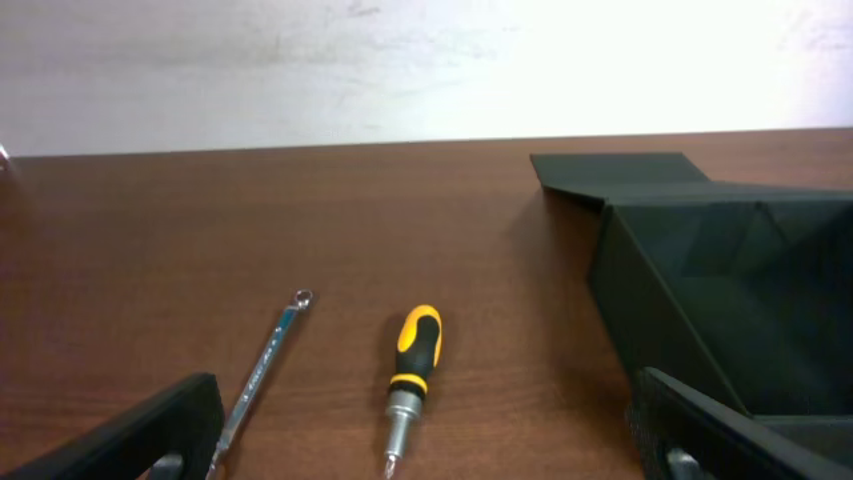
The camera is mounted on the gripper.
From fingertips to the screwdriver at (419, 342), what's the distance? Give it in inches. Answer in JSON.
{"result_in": 7.9}

